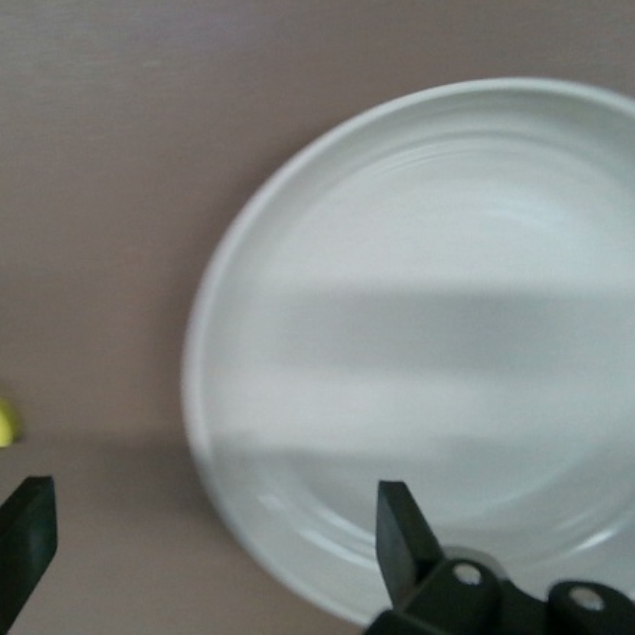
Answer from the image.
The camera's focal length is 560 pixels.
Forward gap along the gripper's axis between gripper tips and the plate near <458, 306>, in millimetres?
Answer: Still 47mm.
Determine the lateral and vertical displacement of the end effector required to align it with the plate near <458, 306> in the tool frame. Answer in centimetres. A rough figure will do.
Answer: Move 9cm right and 5cm up.
